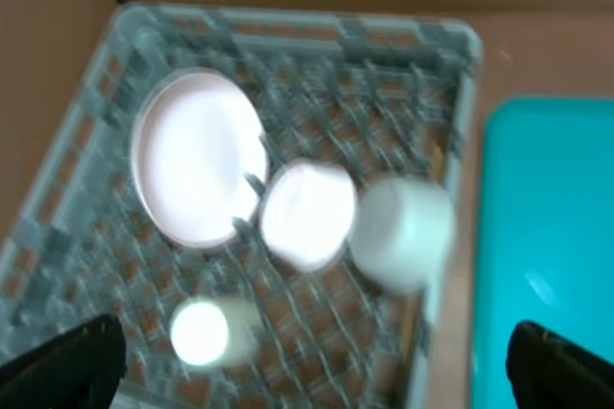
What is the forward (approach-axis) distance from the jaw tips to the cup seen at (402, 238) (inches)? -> 9.0
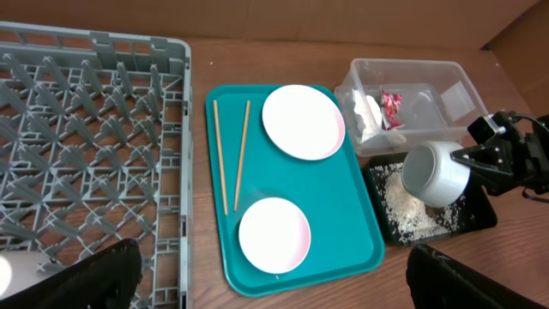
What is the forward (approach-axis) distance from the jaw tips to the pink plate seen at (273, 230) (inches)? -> 11.8
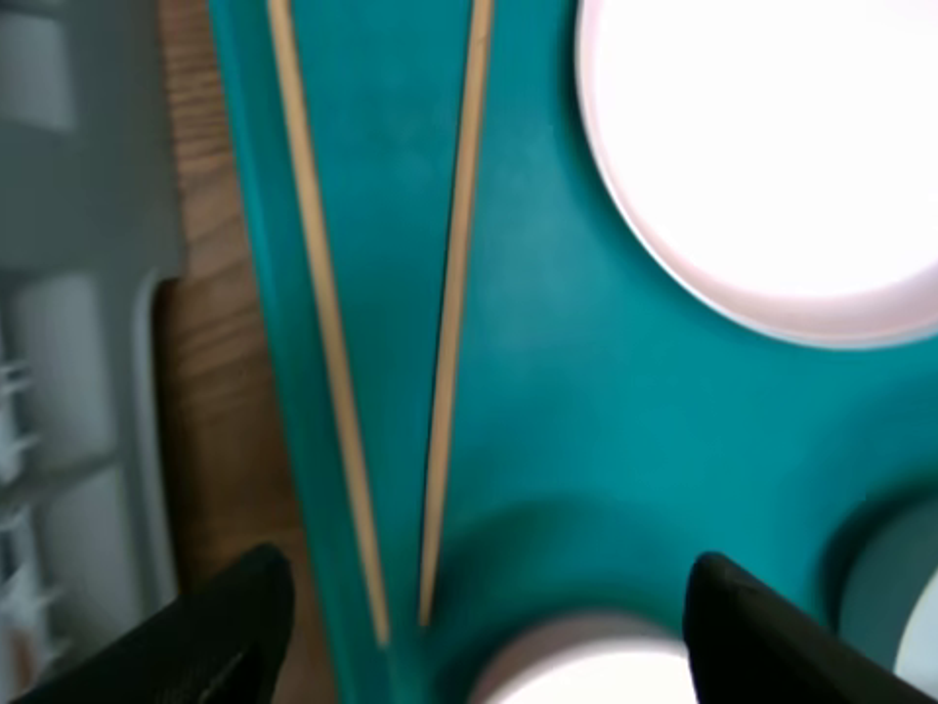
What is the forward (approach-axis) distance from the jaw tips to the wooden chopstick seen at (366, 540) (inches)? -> 4.1
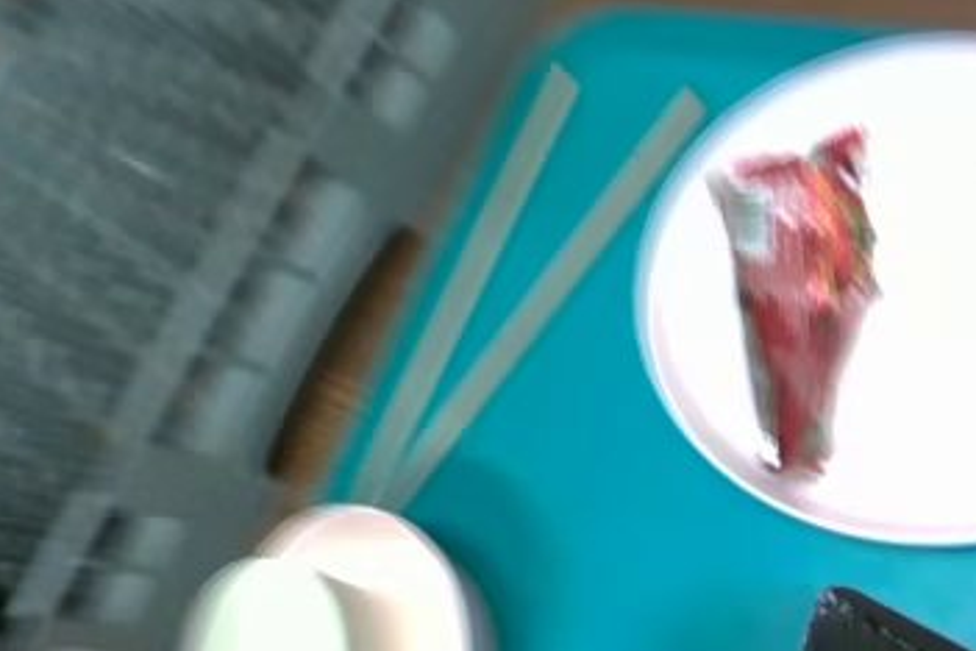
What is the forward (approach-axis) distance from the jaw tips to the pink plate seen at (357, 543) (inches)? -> 9.5
